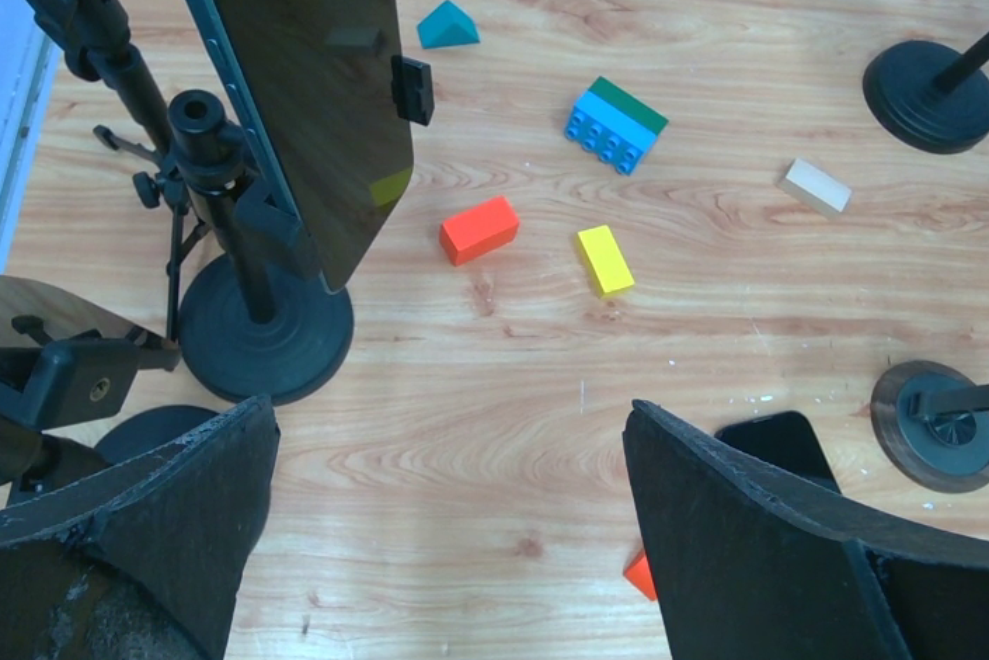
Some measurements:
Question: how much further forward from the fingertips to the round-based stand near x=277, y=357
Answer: approximately 15.0 centimetres

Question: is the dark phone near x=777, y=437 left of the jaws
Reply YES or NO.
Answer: NO

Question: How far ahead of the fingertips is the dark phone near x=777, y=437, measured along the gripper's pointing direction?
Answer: approximately 12.3 centimetres

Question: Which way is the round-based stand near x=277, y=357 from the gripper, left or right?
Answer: left

